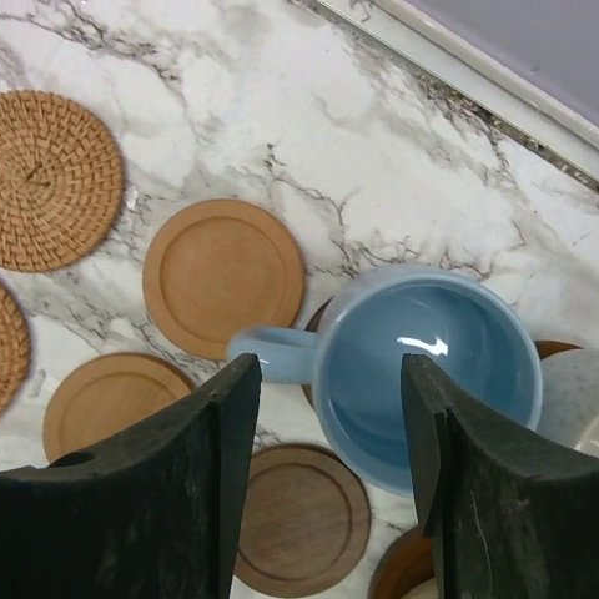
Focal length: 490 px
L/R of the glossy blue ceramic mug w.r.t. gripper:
right
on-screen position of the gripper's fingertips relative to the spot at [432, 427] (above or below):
above
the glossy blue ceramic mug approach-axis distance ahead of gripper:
3.4 inches
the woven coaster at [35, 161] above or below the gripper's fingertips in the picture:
above
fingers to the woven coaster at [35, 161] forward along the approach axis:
6.0 inches
